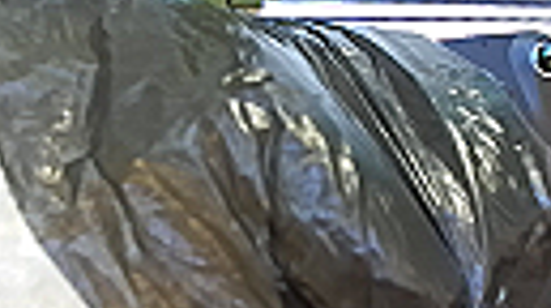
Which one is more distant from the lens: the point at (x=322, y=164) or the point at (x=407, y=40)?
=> the point at (x=407, y=40)
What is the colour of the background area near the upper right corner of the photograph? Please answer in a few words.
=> Dark blue
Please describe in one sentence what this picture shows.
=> The picture shows a close, blurry view of a dark, wrinkled plastic bag, with white and blue areas partly visible behind it.
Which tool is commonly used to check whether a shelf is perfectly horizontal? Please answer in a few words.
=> A spirit level
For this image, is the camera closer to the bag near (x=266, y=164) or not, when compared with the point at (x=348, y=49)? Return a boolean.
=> true
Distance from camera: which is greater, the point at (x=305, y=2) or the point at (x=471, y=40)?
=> the point at (x=305, y=2)
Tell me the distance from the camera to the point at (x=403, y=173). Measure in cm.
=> 13.5 cm
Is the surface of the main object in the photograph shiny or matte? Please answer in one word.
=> Shiny
